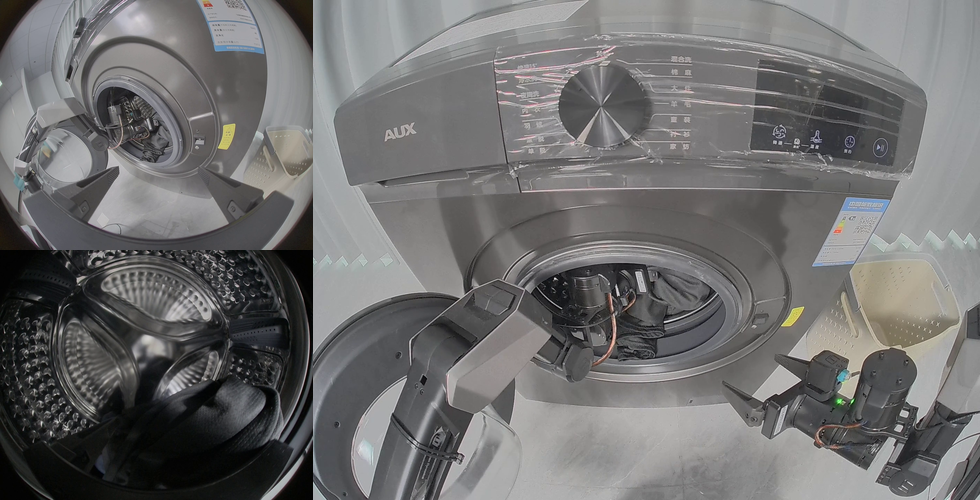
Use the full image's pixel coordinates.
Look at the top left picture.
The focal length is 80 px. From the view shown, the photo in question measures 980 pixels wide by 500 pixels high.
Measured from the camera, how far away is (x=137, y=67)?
4.77 inches

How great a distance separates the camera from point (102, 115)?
0.289m

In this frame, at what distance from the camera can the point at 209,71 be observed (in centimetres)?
8.0

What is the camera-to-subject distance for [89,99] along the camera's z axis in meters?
0.254

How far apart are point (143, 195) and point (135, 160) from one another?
0.326 meters

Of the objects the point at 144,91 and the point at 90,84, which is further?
the point at 90,84

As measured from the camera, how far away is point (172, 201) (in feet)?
1.288

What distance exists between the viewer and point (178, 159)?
0.207m

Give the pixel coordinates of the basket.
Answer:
(286, 153)

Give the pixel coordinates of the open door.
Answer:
[64,156]

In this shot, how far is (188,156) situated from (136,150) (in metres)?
0.260

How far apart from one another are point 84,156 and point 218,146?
18.68 inches

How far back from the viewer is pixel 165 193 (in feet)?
1.459

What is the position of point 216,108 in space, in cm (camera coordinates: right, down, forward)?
(8.4, -2.3, 10.1)

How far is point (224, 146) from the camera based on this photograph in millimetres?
123

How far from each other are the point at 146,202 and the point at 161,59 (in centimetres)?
67.1

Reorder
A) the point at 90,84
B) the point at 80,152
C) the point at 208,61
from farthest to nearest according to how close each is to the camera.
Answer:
the point at 80,152, the point at 90,84, the point at 208,61

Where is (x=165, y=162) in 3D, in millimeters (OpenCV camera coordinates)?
(29, 121, 257)

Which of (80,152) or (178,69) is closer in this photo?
(178,69)
